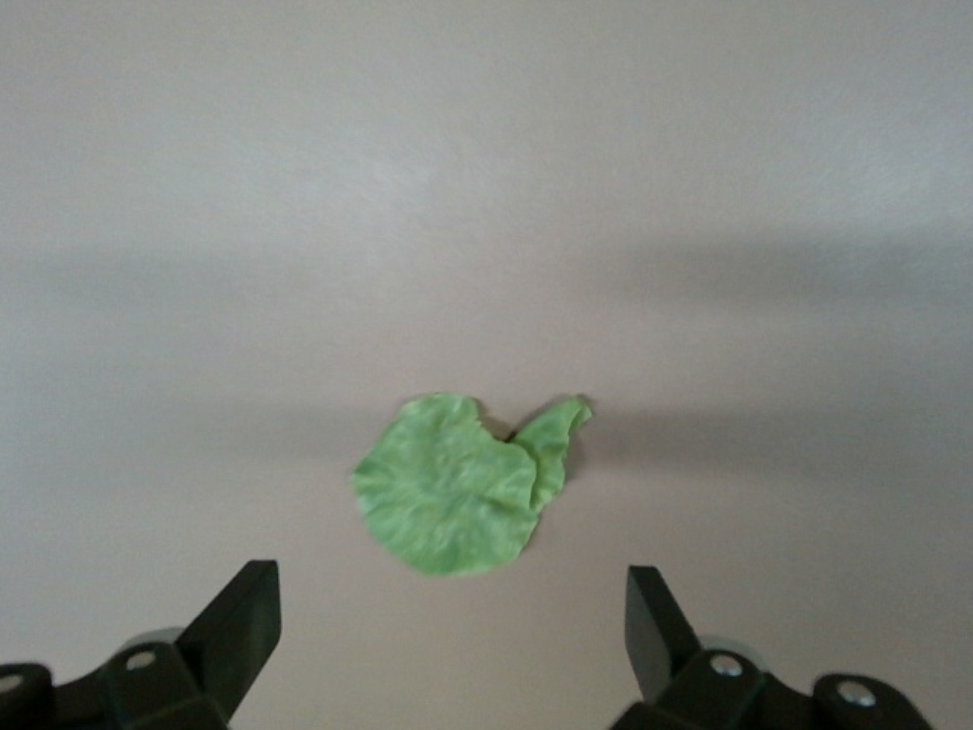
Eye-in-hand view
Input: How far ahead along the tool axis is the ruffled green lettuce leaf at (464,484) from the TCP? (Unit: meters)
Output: around 0.167 meters
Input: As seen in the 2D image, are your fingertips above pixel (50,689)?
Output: yes
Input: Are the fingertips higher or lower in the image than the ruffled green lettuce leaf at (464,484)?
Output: lower
